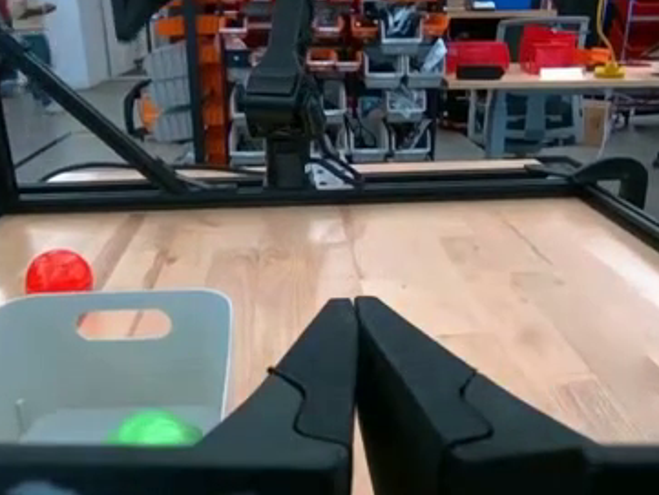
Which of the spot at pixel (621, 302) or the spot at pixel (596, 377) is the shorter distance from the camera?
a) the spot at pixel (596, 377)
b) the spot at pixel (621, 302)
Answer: a
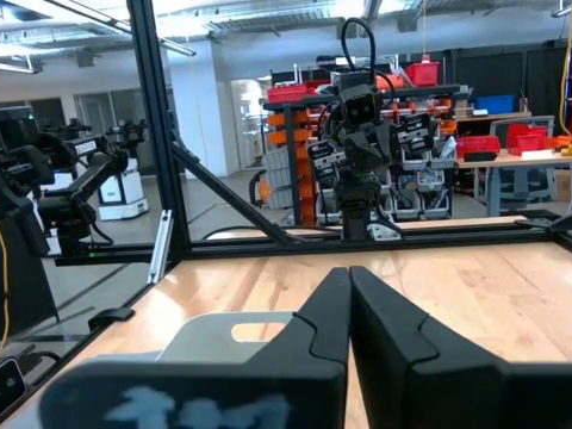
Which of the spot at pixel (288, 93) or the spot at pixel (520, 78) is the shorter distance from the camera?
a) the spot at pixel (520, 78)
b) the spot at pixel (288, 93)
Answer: b
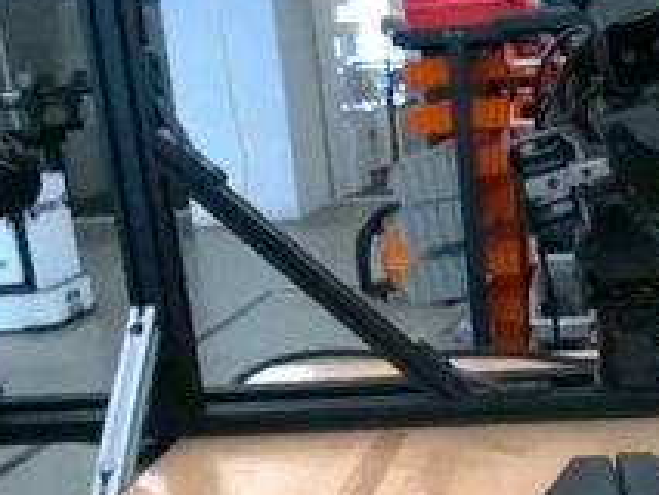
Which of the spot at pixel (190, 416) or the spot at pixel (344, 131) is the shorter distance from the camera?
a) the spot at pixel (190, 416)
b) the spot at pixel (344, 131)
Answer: a
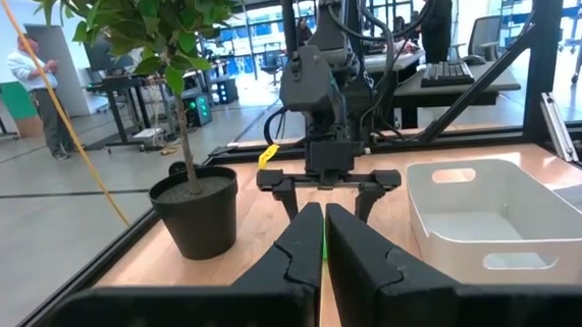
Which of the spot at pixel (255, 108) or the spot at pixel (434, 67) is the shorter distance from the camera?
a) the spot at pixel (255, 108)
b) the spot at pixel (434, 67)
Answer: b
